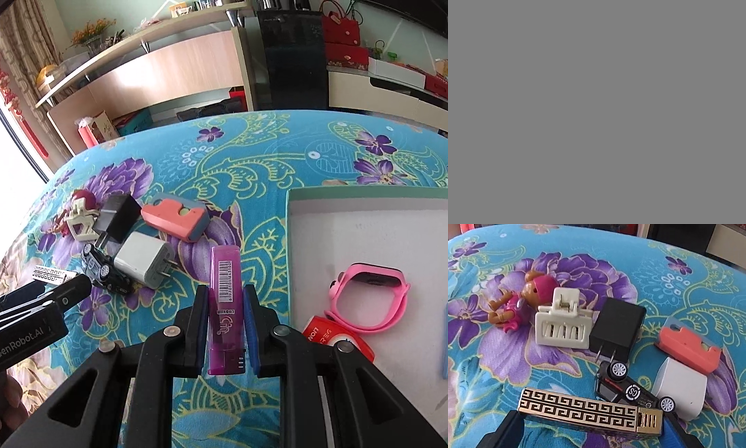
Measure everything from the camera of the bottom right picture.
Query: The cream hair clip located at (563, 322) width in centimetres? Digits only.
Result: 5.0
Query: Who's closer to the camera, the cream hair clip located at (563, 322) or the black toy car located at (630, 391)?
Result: black toy car
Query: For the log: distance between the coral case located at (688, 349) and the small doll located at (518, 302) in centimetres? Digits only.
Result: 16.9
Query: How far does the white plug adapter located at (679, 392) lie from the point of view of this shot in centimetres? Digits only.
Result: 14.8
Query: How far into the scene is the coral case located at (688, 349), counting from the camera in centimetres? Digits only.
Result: 17.9
